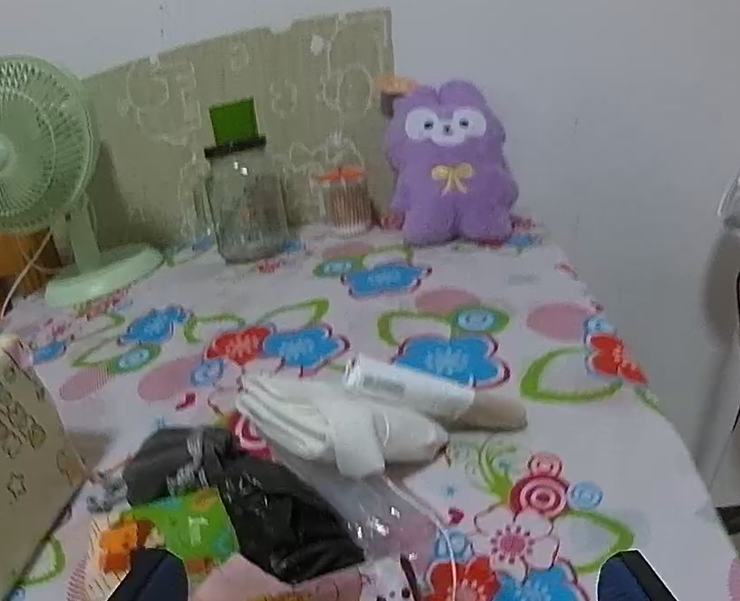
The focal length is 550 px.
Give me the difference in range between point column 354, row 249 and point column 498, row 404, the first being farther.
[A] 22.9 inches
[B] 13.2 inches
B
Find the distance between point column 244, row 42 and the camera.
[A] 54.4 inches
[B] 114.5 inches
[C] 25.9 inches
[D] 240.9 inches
C
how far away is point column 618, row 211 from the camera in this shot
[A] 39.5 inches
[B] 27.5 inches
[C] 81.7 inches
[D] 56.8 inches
B
